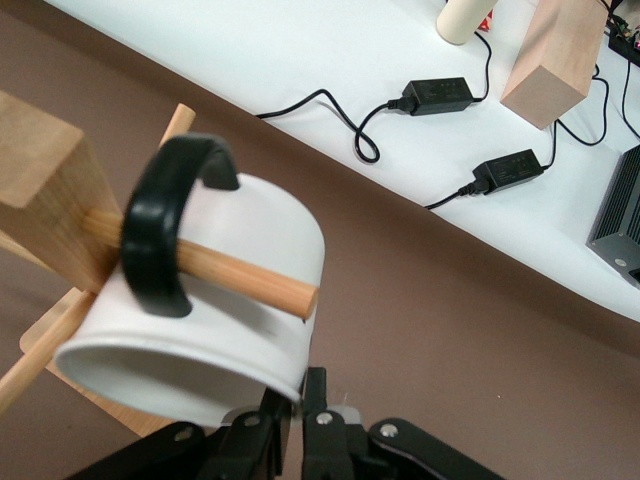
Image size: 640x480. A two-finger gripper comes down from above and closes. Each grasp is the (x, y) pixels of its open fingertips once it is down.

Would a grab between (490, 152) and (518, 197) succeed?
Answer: Yes

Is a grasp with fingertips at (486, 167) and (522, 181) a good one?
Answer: No

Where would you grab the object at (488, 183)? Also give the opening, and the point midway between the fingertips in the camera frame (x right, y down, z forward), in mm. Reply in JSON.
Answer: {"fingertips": [[494, 155], [514, 192]], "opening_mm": 67, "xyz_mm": [286, -111, 607]}

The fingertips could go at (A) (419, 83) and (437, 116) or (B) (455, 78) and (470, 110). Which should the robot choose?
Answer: A

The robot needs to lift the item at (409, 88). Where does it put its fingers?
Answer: [[420, 78], [436, 122]]

